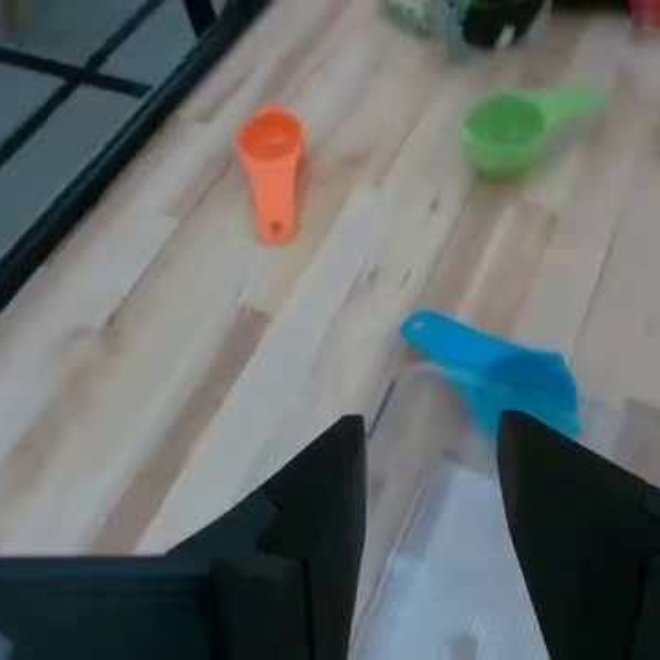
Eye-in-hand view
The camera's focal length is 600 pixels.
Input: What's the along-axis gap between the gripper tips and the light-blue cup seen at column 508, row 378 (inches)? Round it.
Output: Still 11 inches.
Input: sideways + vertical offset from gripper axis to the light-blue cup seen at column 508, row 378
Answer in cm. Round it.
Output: It's 8 centimeters right and 11 centimeters down.
